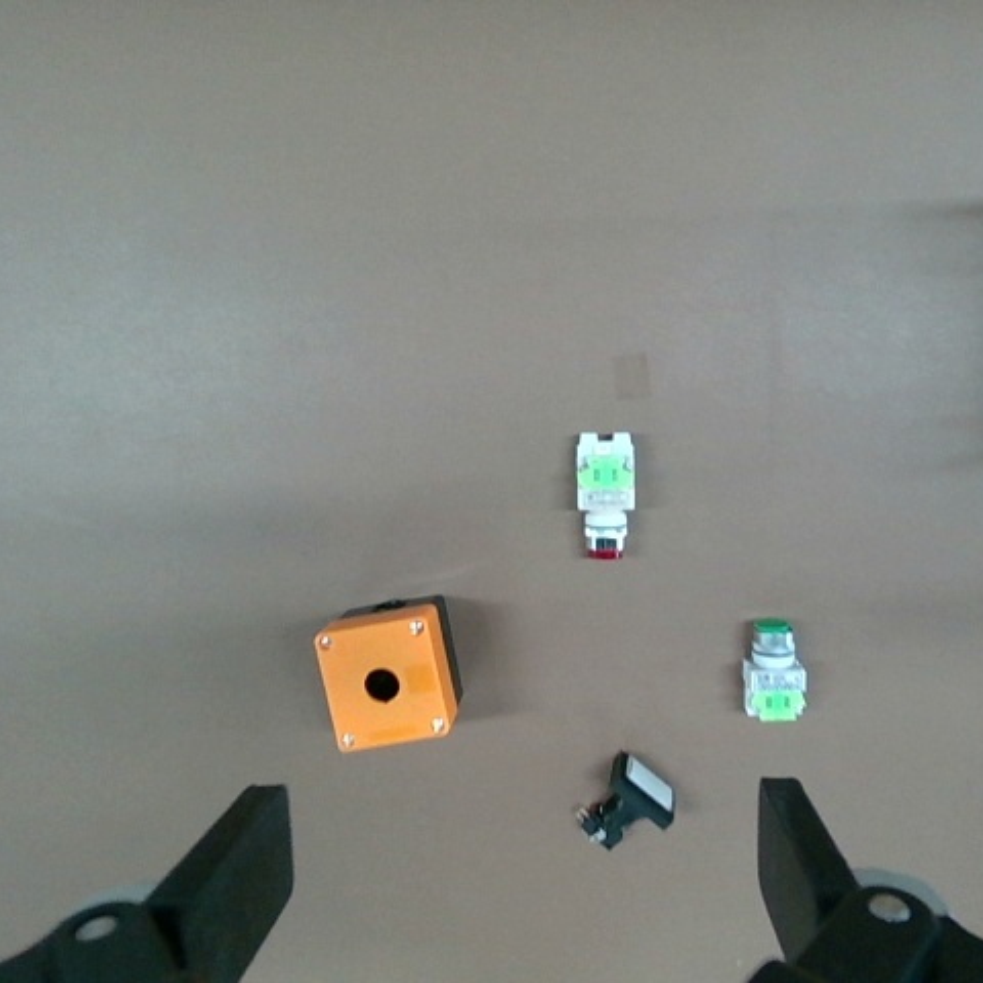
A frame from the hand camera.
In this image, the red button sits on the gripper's right.
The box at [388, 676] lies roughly 0.358 m from the fingertips.
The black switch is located 0.395 m from the end effector's fingertips.
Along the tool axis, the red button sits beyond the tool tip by 0.354 m.
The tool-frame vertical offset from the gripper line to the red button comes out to 0.039 m up.
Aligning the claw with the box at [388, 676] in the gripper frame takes 0.111 m left and 0.079 m down.
